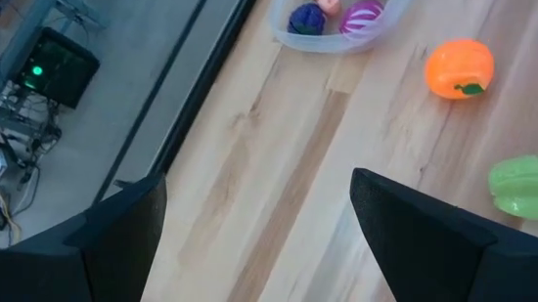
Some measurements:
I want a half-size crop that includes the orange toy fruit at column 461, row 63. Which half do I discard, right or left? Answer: left
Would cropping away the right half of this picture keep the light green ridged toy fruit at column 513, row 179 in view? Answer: no
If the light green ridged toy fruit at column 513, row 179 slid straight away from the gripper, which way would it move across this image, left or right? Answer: right
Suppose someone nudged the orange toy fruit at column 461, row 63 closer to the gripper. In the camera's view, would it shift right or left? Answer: left
